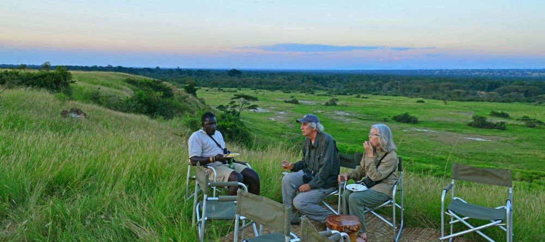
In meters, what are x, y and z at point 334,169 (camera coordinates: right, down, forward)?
(0.71, 0.56, 4.91)

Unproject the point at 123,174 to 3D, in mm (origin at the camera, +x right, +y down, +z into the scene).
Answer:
(-1769, 643, 5086)

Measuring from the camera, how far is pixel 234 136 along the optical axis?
18703 mm

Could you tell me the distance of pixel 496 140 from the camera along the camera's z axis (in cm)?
3947

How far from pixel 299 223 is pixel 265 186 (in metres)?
1.00

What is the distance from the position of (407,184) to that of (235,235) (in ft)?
11.7

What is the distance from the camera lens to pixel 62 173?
16.6ft

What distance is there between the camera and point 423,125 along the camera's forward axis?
47281 mm

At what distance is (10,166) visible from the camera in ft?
16.5

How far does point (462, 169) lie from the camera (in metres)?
4.69

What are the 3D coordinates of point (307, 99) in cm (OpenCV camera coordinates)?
(588, -356, 7144)

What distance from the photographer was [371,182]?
4773mm

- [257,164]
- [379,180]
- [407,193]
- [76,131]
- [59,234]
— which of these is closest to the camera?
[59,234]

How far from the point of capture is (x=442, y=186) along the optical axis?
242 inches

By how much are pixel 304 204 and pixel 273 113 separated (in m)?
44.1

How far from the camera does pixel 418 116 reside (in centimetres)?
5431

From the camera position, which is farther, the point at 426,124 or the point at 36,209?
the point at 426,124

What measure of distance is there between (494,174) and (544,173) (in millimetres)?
25636

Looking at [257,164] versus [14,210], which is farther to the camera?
[257,164]

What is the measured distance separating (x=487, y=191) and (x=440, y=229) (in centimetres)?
181

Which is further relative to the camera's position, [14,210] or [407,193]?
[407,193]

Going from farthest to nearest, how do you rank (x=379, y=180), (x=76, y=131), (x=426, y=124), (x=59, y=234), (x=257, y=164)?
(x=426, y=124) > (x=76, y=131) > (x=257, y=164) > (x=379, y=180) > (x=59, y=234)

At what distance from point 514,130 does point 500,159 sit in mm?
15024
